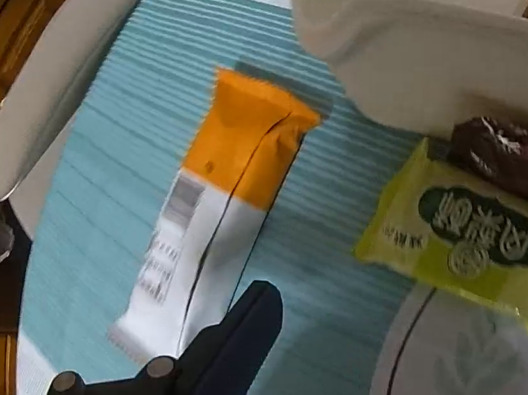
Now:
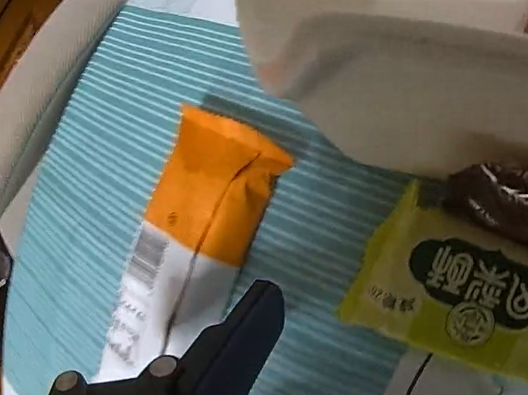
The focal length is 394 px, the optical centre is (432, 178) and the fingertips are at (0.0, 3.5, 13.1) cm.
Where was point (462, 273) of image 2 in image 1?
[463, 216]
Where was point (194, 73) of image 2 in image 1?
[226, 43]
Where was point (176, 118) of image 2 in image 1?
[210, 82]
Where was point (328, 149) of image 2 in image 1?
[349, 110]
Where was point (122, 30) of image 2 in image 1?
[154, 3]
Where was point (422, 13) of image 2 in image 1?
out of view
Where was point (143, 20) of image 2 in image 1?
out of view
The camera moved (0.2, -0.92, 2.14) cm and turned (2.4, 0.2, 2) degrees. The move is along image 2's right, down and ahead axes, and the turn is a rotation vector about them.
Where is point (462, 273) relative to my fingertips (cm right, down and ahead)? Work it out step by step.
In image 1: (463, 216)
Lens distortion: small
Without the rotation = (463, 216) rotated by (-2.4, -0.2, -2) degrees = (463, 232)
Disparity in y = 232 - 273 = -41 px
Pixels from centre = 232 - 178 = 54 px
Depth = (focal length * move down - pixels from centre * move ahead) / disparity = (394 * (-0.92) - 54 * 2.14) / (-41) = (-362.48 - 115.56) / (-41) = -478.04 / (-41) = 11.7 cm
Right of the camera = (x - centre x) * depth / focal length = (462 - 432) * 11.7 / 394 = 0.9 cm
Down from the camera = (y - centre y) * depth / focal length = (273 - 178) * 11.7 / 394 = 2.8 cm
Offset = (right, down, depth) - fingertips = (0.9, 2.8, 11.7) - (0.0, 3.5, 13.1) = (0.9, -0.7, -1.4) cm
Would closing now pinch that exact spot? yes
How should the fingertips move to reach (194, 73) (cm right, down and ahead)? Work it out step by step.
In image 1: (226, 43)
Lens distortion: too large to triangulate
Depth by eye: about 14.7 cm
Right of the camera: about -10.6 cm
Down from the camera: about -4.6 cm
Offset = (right, down, depth) - fingertips = (-10.6, -4.6, 14.7) - (0.0, 3.5, 13.1) = (-10.6, -8.1, 1.6) cm
Would closing now pinch that exact spot? no
